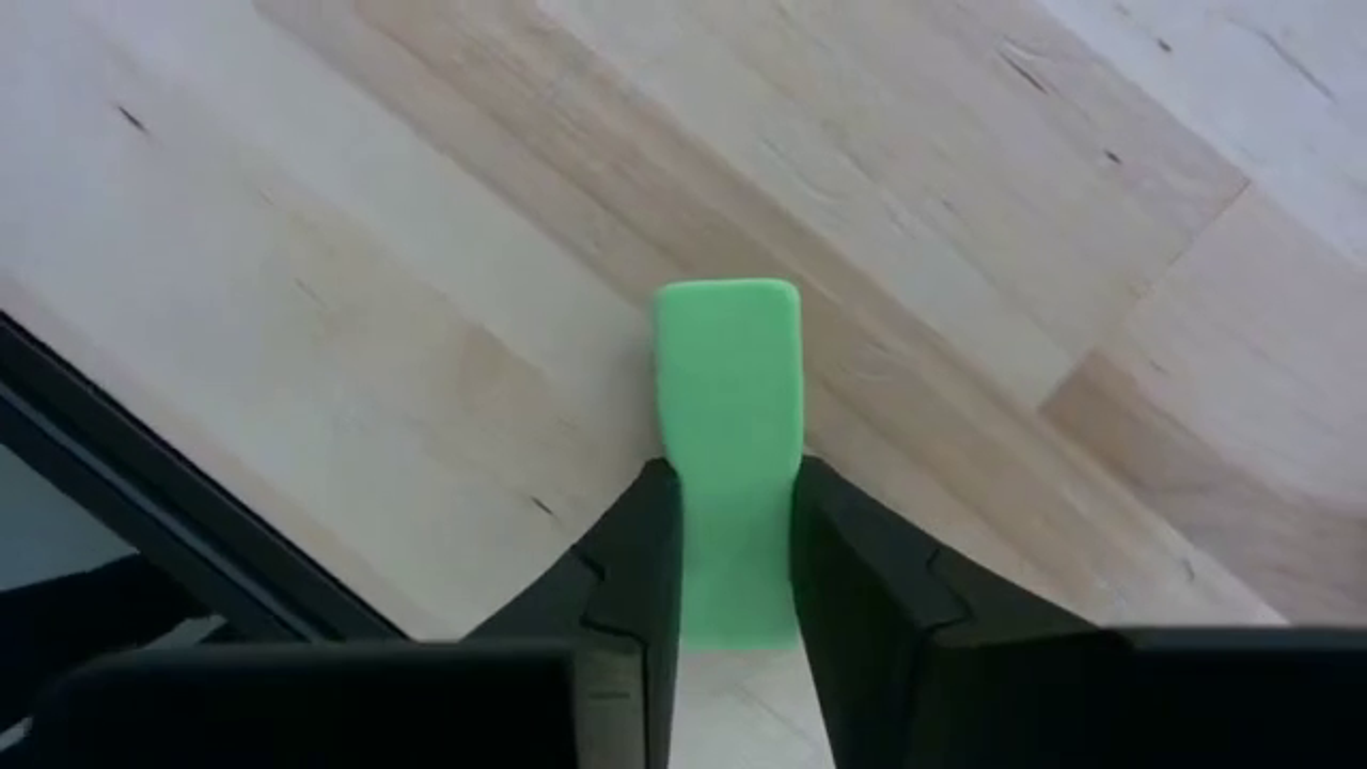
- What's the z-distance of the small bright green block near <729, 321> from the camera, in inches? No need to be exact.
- 4in
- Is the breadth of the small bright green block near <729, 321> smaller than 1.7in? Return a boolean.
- True
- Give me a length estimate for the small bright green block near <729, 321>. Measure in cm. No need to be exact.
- 5cm
